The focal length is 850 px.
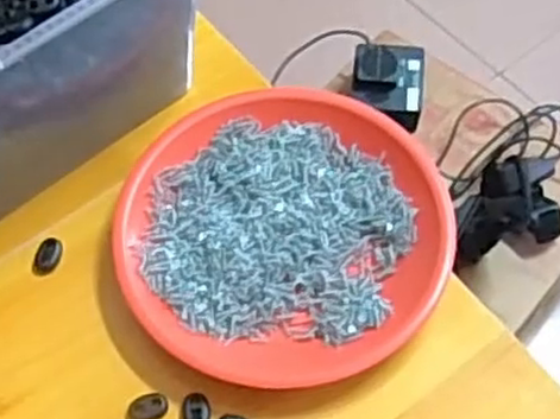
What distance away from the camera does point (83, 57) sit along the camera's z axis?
0.491 meters

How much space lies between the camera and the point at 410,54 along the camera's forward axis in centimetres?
89.0

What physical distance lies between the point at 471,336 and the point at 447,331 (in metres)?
0.014

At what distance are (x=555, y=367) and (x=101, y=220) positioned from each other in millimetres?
709

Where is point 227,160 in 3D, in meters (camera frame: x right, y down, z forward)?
(-0.033, -0.031, 0.539)

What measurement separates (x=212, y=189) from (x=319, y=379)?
0.139 metres

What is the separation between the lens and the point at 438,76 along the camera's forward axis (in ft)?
3.067

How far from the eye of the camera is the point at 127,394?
47.6 centimetres

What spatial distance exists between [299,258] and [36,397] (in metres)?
0.171

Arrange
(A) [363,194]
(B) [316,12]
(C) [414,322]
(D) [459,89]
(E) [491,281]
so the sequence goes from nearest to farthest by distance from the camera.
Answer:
(C) [414,322] → (A) [363,194] → (E) [491,281] → (D) [459,89] → (B) [316,12]

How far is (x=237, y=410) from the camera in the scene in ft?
1.534

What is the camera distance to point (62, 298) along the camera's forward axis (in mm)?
511

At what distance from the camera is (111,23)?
19.31 inches

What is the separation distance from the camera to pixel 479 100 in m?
0.915

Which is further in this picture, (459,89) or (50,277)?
(459,89)

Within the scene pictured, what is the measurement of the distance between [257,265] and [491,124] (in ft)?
1.566

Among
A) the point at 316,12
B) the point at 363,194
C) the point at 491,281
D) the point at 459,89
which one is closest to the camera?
the point at 363,194

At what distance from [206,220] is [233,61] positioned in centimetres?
14.7

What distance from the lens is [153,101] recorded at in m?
0.575

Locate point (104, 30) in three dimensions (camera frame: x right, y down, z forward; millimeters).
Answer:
(-102, -104, 491)

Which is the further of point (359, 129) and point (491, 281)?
point (491, 281)

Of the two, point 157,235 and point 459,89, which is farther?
point 459,89

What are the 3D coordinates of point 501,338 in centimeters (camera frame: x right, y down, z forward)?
(12.5, 7.3, 48.6)
